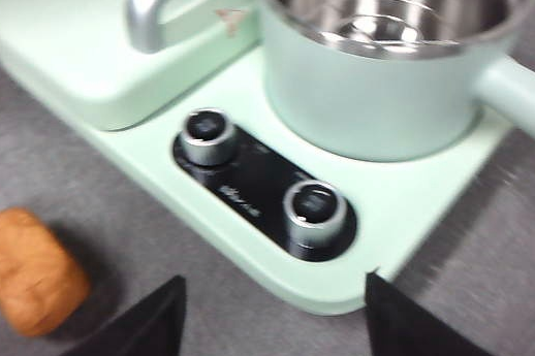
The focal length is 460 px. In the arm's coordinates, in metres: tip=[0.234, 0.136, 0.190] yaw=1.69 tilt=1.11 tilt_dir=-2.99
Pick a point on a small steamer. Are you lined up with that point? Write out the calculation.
Small steamer: at (390, 45)
Going straight down, the gripper lands: below the image
Gap right in the image: about 0.054 m
Gap up in the image: about 0.140 m
Image right, in the arm's axes = (cos(yaw), sin(yaw)) = (cos(1.69), sin(1.69)) = (-0.119, 0.993)
Image up, in the arm's axes = (-sin(yaw), cos(yaw)) = (-0.993, -0.119)
Move = gap right * image right + gap up * image up = 0.054 * (-0.119, 0.993) + 0.140 * (-0.993, -0.119) = (-0.145, 0.037) m
New position = tip + move = (0.234, 0.136) + (-0.145, 0.037) = (0.089, 0.173) m
Distance to move = sqrt((-0.145)^2 + 0.037^2) = 0.150 m
Lined up (within 0.02 m)? 0.150 >= 0.02, so no
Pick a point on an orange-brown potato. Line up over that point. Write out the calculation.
Orange-brown potato: at (25, 269)
Going straight down, the gripper lands: below the image
Gap right in the image: about -0.143 m
Gap up in the image: about 0.074 m
Image right, in the arm's axes = (cos(yaw), sin(yaw)) = (cos(1.69), sin(1.69)) = (-0.119, 0.993)
Image up, in the arm's axes = (-sin(yaw), cos(yaw)) = (-0.993, -0.119)
Move = gap right * image right + gap up * image up = -0.143 * (-0.119, 0.993) + 0.074 * (-0.993, -0.119) = (-0.056, -0.151) m
New position = tip + move = (0.234, 0.136) + (-0.056, -0.151) = (0.178, -0.015) m
Distance to move = sqrt((-0.056)^2 + (-0.151)^2) = 0.161 m
Lined up before the move (within 0.02 m)? 0.161 >= 0.02, so no
